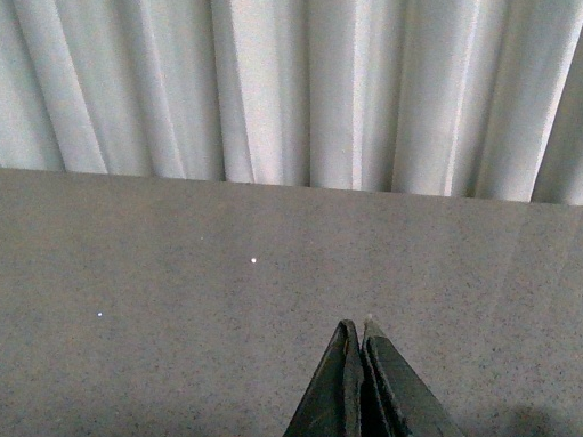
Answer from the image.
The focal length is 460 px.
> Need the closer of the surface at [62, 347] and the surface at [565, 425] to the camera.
surface at [565, 425]
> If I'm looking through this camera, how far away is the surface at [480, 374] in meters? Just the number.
0.380
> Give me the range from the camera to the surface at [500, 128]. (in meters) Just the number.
0.633
